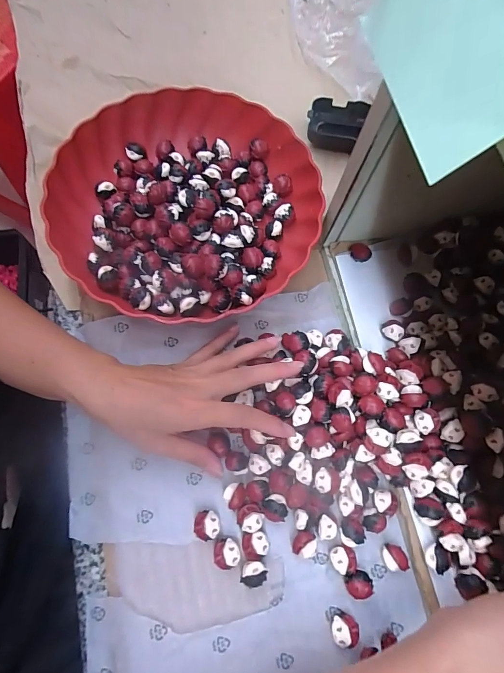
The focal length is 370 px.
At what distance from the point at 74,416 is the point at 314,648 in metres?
0.256

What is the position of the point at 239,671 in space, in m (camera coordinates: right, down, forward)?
(-0.009, 0.238, 0.263)

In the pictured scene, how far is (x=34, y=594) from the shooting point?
1.062 feet

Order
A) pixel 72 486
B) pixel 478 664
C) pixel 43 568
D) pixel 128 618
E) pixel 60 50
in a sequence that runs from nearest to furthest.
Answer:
pixel 478 664 → pixel 128 618 → pixel 72 486 → pixel 43 568 → pixel 60 50

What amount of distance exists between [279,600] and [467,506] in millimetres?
156

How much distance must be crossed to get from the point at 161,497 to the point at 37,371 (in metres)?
0.136

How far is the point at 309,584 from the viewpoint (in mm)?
282

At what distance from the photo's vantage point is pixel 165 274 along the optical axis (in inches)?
12.34

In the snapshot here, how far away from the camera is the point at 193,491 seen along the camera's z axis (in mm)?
295

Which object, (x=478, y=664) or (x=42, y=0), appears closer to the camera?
(x=478, y=664)

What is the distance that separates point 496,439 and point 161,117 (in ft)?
1.356

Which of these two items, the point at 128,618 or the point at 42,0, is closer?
the point at 128,618

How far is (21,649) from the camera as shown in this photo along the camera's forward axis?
0.329 meters

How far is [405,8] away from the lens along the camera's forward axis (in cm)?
16.2

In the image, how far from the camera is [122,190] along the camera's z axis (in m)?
0.361

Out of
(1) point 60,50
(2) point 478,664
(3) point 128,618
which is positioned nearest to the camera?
(2) point 478,664

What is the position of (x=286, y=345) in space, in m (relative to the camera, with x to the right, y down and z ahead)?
(0.030, 0.008, 0.319)

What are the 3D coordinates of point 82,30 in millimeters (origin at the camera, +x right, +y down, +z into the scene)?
(-204, -367, 435)

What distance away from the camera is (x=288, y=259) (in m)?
0.351

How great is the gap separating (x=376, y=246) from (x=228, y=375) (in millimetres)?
199

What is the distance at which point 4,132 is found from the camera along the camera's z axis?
745 millimetres

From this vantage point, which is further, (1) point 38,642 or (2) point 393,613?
(1) point 38,642

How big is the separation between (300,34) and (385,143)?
0.343m
